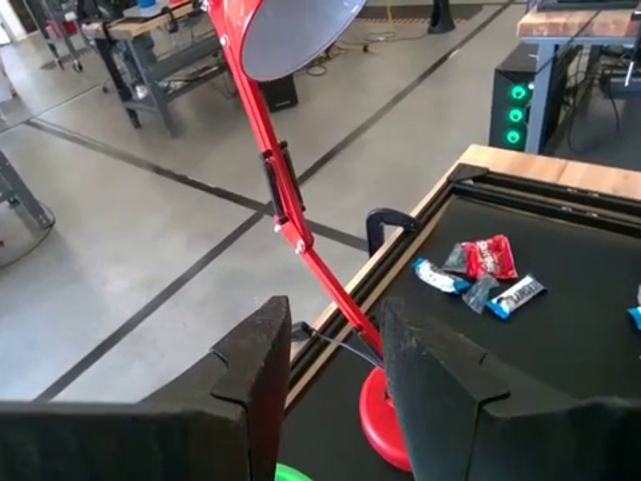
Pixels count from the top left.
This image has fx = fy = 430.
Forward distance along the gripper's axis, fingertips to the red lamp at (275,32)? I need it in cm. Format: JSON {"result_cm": 23.7}
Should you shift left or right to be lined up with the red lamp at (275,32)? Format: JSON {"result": "left"}
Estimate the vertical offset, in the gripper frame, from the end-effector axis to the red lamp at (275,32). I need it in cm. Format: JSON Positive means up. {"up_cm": 9.1}
